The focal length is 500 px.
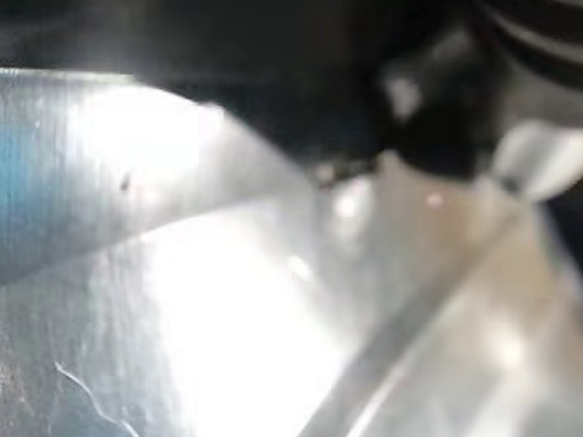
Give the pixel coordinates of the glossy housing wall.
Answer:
(0, 341)

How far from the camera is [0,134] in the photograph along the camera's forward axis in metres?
0.07

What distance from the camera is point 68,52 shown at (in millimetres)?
75

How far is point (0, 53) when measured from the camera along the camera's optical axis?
68 mm

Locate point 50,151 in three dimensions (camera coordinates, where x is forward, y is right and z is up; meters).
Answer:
(0.073, -0.037, 0.010)

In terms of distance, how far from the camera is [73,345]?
0.07m

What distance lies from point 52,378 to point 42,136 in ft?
0.12

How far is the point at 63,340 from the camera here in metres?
0.07

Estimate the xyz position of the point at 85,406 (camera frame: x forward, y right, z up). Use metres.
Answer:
(0.069, -0.029, -0.027)

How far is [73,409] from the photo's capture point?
0.07 m

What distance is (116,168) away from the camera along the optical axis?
0.08 meters

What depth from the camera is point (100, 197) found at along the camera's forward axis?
0.256 feet

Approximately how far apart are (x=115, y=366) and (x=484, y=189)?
130mm
